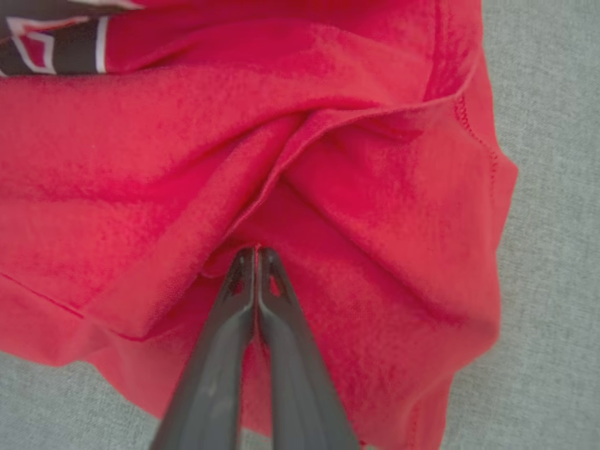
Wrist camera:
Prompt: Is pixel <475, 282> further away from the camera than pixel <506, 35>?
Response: nope

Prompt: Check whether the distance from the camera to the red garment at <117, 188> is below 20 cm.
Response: yep

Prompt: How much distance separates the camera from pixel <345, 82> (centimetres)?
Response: 10.0

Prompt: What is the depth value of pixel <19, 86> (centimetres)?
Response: 9.7

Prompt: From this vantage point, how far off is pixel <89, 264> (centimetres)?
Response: 9.9

